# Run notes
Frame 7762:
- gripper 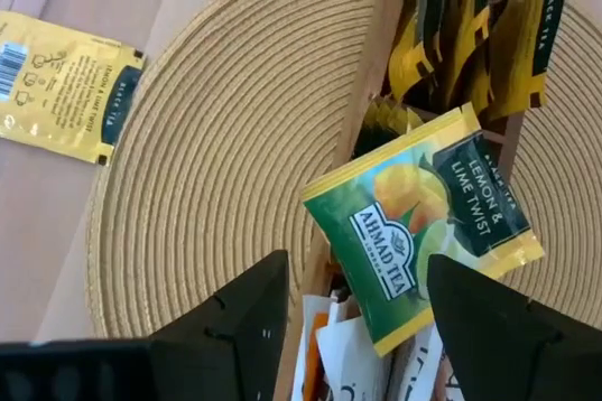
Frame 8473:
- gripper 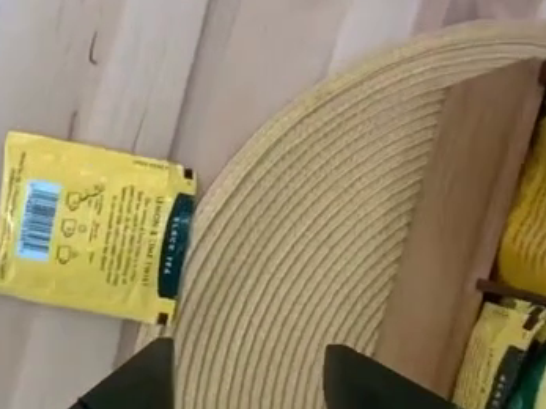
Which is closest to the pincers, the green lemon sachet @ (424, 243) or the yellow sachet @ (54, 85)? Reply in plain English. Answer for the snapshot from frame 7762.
The green lemon sachet, it's closer.
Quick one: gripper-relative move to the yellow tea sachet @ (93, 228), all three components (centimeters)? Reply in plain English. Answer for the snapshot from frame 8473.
Shift 5.6 cm to the left, 0.4 cm up and 9.7 cm forward.
